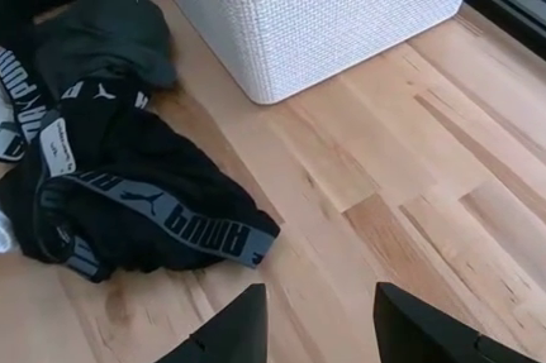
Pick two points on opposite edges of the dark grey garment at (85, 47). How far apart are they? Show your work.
Physical size ≈ 13.3 cm
Endpoints: (38, 52), (168, 39)
Size in pixels = sqrt((168 - 38)^2 + (52 - 39)^2) = 131 px
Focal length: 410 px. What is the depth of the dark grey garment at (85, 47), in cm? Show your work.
Depth = focal length * physical size / size in pixels = 410 * 13.3 / 131 = 41.6 cm
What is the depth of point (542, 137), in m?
0.378
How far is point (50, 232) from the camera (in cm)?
31.5
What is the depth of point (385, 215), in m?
0.353
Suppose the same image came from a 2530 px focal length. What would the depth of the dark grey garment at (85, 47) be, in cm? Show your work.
Depth = focal length * physical size / size in pixels = 2530 * 13.3 / 131 = 256.9 cm
